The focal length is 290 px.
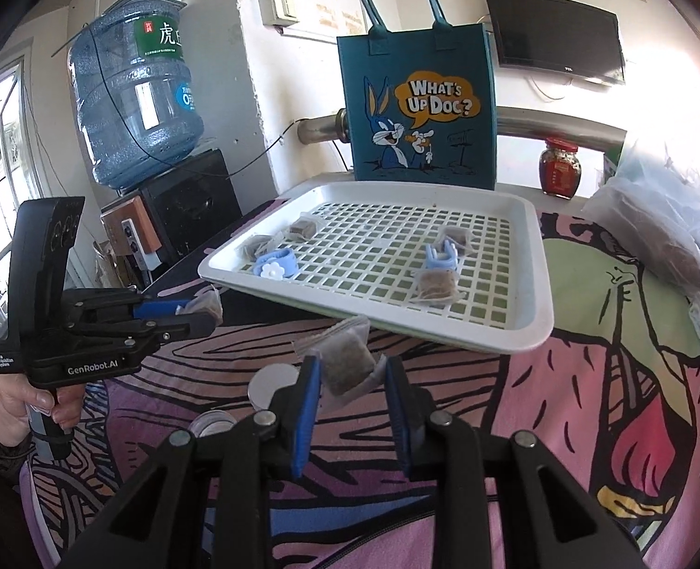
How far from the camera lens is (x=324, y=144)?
68.2cm

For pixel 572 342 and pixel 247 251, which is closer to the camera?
pixel 572 342

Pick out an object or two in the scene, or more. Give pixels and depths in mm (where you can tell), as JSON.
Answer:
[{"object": "tray", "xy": [537, 311], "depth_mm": 149}, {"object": "small clear jar", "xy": [213, 425]}]

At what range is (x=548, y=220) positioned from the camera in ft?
0.991

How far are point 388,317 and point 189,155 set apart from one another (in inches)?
22.41

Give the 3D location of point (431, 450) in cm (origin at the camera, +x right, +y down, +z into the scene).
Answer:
(2.3, 4.6, 6.7)

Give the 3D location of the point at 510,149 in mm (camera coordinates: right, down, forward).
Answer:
(856, -728, 1220)

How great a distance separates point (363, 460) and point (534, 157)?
1.623m

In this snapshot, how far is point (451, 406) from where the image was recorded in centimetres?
14.9

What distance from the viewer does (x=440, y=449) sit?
6.7cm

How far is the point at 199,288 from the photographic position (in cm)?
30.0

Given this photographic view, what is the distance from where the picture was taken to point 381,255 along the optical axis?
0.274 meters

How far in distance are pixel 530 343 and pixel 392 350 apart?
0.094 metres

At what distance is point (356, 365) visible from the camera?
0.121 m

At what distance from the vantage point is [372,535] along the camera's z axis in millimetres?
96

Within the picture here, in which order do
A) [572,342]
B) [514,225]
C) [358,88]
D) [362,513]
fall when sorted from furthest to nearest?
[358,88] → [514,225] → [572,342] → [362,513]

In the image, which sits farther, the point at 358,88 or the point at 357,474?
the point at 358,88

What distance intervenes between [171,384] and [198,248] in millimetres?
261
